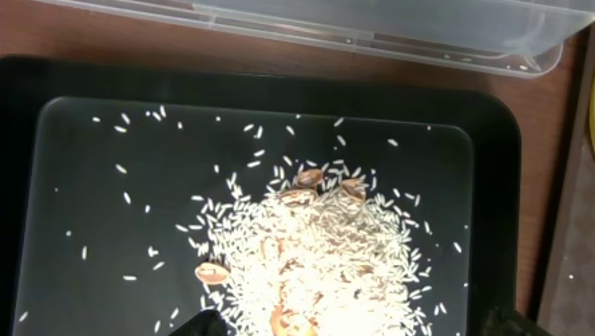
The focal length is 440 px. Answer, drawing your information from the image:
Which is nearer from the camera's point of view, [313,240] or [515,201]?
[515,201]

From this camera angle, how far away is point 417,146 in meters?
0.24

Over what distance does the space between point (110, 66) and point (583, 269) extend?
0.28 m

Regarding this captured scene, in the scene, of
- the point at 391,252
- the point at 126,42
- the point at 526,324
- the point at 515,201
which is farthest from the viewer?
the point at 126,42

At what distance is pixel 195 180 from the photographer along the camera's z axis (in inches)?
9.86

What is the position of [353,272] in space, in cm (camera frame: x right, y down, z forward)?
(3.1, 5.8, 23.8)

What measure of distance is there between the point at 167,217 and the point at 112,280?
4.5cm

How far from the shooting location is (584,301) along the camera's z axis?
229mm

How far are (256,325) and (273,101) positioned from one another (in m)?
0.12

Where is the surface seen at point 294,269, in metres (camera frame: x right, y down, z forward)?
(-0.001, 0.056, 0.240)

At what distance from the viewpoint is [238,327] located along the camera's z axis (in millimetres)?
240

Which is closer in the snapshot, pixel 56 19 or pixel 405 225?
pixel 405 225

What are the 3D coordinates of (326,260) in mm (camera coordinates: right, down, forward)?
(17, 51, 239)

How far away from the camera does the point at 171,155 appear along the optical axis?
0.25m

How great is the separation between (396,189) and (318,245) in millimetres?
54

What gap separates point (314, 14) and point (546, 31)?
122 millimetres

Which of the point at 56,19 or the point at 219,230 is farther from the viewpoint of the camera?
the point at 56,19

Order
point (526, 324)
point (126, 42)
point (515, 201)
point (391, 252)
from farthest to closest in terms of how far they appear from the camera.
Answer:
point (126, 42)
point (391, 252)
point (515, 201)
point (526, 324)

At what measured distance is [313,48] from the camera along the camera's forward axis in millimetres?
255

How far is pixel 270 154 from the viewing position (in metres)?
0.25

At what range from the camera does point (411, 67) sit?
25.0 cm

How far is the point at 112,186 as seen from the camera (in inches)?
9.99

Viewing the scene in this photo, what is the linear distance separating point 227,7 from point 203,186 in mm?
101
